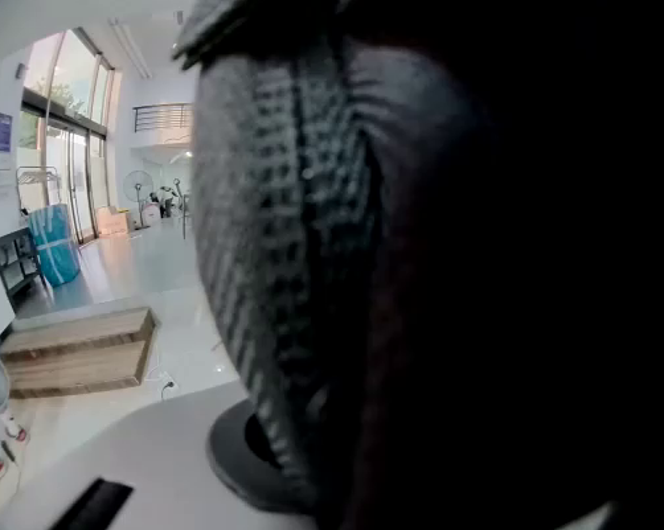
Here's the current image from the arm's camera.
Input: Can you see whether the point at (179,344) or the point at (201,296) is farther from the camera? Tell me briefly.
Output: The point at (201,296).
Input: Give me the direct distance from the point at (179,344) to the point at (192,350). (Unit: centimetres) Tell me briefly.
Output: Somewhere around 16 cm.
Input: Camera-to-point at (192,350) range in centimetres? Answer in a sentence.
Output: It's 118 cm away.
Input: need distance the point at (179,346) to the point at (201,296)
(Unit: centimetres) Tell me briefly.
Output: Around 48 cm.
